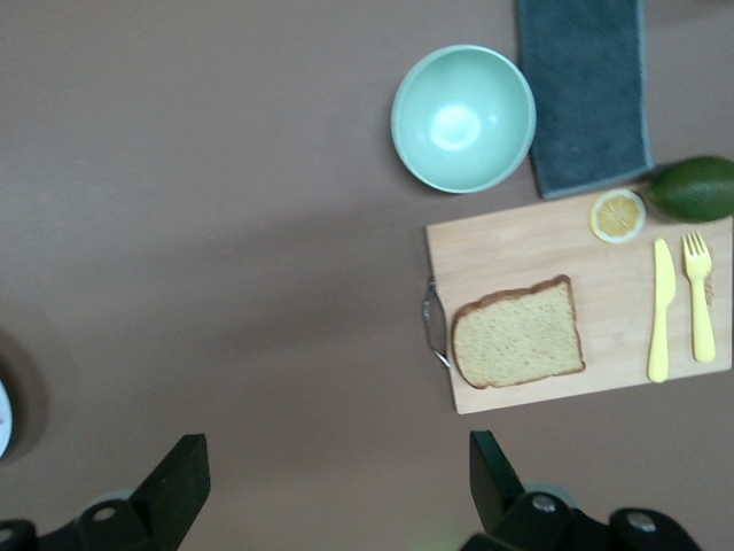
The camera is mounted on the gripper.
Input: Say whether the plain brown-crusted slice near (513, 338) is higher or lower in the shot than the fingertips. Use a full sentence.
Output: In the shot, the plain brown-crusted slice near (513, 338) appears higher than the fingertips.
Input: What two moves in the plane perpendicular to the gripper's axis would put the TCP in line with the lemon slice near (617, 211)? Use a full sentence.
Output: Move 28.2 cm right and 9.4 cm up to align with the lemon slice near (617, 211).
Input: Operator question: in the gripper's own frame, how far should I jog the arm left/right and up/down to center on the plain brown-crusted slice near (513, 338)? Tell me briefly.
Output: Move the gripper 17.6 cm right and 4.8 cm down.
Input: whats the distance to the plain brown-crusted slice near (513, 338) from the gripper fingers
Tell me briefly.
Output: It's 37.9 cm.
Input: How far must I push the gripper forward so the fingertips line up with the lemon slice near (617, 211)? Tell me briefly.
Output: 32.3 cm more.
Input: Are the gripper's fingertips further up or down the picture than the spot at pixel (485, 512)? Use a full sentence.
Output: The gripper's fingertips are further up in the picture.
